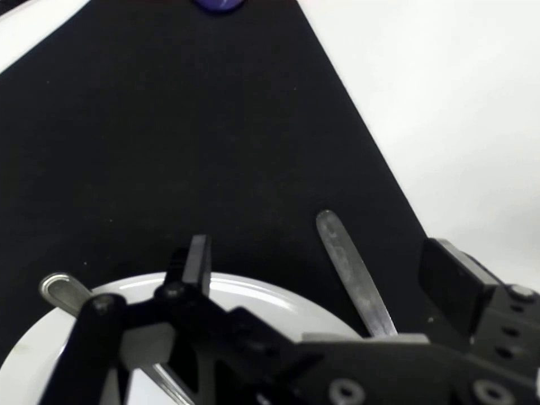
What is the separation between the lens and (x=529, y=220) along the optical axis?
0.744 ft

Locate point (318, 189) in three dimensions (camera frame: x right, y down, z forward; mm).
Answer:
(25, -7, 213)

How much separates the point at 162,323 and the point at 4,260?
0.156m

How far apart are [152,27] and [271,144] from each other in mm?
76

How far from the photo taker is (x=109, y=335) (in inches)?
3.68

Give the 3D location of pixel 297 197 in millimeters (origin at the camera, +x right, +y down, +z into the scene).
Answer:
(14, -2, 213)

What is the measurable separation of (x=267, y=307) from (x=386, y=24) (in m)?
0.144

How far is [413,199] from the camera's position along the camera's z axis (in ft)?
0.717

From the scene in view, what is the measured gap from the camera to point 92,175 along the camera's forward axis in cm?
20.2

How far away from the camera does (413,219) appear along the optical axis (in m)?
0.222

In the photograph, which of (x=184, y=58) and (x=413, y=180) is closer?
(x=184, y=58)

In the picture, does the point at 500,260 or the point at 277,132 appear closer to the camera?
the point at 277,132

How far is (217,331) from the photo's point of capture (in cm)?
9.2

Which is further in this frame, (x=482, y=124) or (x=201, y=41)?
(x=482, y=124)

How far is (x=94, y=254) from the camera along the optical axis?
0.708ft

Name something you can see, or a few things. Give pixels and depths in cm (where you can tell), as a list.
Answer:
- purple clamp (220, 5)
- knife (352, 272): 22.6 cm

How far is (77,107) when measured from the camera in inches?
7.55

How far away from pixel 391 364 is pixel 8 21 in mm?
204
